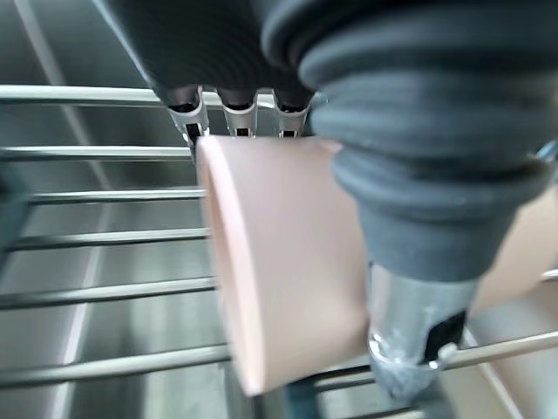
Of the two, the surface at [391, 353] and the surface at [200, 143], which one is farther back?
The surface at [200, 143]

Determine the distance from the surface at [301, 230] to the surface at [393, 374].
50 millimetres

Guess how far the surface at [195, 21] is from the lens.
58 millimetres

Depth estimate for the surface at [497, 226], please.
50 millimetres

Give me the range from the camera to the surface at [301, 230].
78 millimetres

